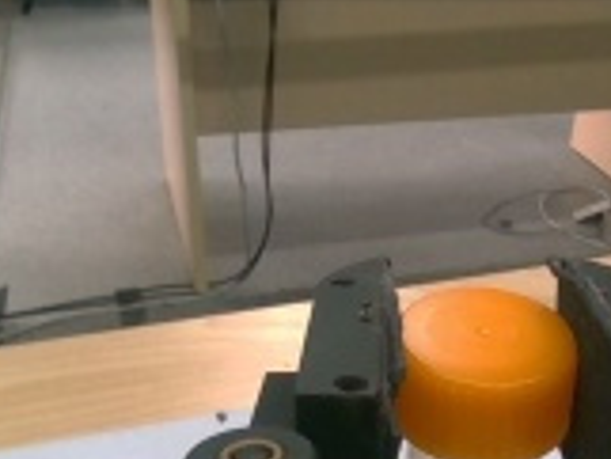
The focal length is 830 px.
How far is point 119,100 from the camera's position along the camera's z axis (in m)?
2.665

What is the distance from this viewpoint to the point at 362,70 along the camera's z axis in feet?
5.053

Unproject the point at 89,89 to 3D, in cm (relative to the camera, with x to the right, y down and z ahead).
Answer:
(-67.5, -43.7, 275.7)

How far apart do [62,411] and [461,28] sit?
51.63 inches

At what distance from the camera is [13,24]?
3.425 m

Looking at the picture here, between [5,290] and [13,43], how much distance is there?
5.759 feet

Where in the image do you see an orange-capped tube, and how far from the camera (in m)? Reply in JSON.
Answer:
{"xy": [487, 373], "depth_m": 0.093}

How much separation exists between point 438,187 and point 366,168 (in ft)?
0.698

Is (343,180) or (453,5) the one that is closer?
(453,5)

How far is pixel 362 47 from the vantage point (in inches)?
59.89

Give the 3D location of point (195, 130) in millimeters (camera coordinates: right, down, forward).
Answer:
(-191, -172, 1528)

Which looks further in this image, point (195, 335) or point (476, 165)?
point (476, 165)

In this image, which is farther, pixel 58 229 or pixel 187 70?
pixel 58 229

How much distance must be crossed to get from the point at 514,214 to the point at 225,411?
1779 millimetres

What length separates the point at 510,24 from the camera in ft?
5.103

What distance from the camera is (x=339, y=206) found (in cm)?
205.8

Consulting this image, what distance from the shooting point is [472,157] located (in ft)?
7.668

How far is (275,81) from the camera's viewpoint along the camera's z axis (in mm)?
1519
